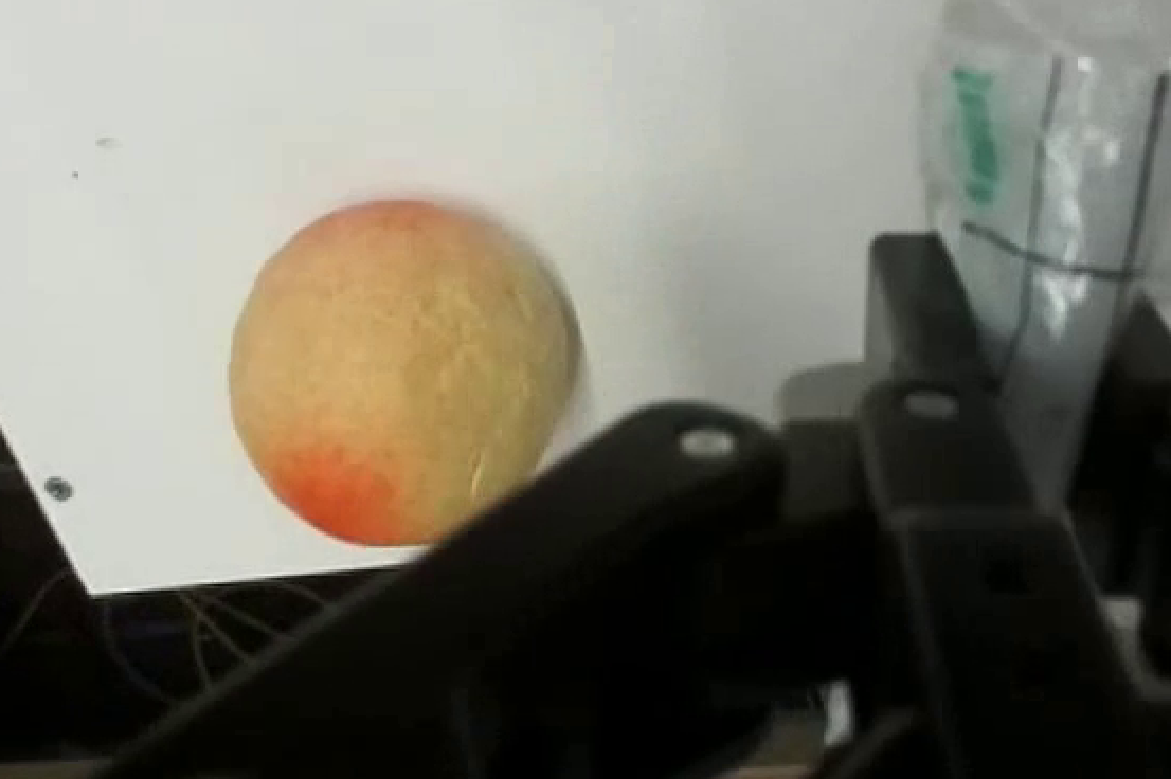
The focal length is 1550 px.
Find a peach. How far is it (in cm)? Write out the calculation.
Pixel: (399, 373)
Endpoints: (255, 463), (541, 265)
Span in the image = √((541 − 255)² + (463 − 265)²) = 348 px
Physical span ≈ 7.3 cm
Distance from the camera = focal length × physical span / span in the image = 1550 × 7.3 / 348 = 32.5 cm
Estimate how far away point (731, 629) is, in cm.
12.1
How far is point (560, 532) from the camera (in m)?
0.108
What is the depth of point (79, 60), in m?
0.360
